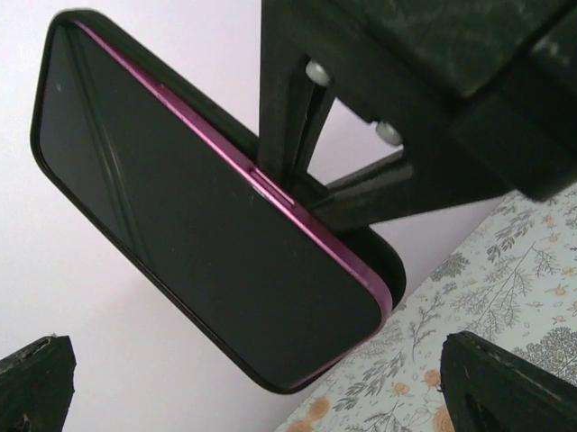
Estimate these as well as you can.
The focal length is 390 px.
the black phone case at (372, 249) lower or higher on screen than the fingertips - Higher
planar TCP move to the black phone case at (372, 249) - Right by 34 mm, up by 13 mm
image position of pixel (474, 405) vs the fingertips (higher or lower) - Lower
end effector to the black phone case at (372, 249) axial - 29 mm
